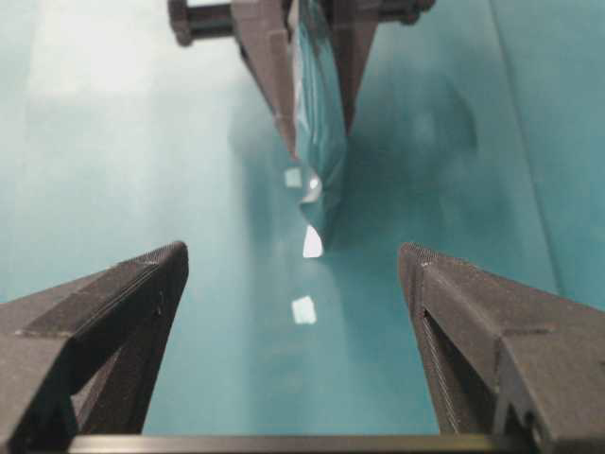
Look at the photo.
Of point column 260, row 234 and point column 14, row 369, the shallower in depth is point column 14, row 369.
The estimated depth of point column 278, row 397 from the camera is 217 millimetres.
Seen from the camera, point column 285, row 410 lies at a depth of 215 millimetres.
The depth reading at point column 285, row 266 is 235 millimetres.
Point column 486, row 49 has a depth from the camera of 268 millimetres.
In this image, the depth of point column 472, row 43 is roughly 270 millimetres.
